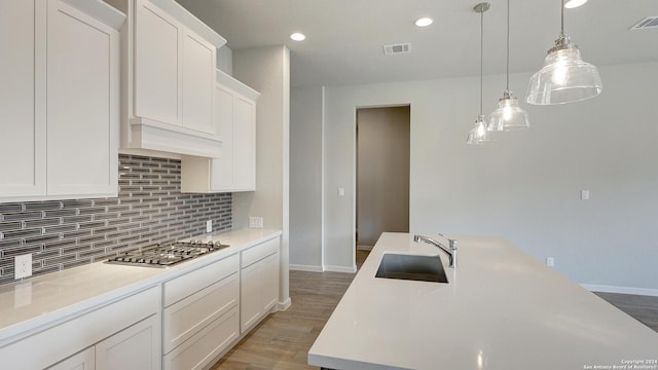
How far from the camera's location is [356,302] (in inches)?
51.9

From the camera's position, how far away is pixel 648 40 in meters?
3.16

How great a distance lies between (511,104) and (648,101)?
10.2ft

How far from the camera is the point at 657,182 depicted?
3.72 m

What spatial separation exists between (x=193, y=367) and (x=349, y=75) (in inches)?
143

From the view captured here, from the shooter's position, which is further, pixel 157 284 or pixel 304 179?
pixel 304 179

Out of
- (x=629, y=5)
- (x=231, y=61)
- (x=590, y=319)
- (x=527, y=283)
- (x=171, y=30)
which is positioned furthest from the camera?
(x=231, y=61)

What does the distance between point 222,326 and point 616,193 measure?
15.3 feet

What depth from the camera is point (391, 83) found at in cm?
452

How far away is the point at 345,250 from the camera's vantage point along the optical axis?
15.6 feet

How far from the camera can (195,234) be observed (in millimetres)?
2902

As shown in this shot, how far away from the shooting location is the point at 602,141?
3867mm

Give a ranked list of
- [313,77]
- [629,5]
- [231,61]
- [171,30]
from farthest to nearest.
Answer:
[313,77] → [231,61] → [629,5] → [171,30]

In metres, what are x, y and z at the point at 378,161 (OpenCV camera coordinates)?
(1.01, -0.47, 6.28)

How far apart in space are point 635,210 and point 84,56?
5.51 meters

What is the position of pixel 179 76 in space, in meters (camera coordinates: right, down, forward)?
(-0.99, -0.72, 2.07)

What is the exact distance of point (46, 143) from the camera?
4.60 feet

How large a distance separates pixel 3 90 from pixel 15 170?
32 centimetres

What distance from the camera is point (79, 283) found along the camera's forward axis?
5.08ft

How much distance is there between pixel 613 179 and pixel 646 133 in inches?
25.5

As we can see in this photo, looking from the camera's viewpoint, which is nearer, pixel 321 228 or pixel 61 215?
pixel 61 215

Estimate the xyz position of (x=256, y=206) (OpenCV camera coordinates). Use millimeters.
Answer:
(-773, 225, 3322)
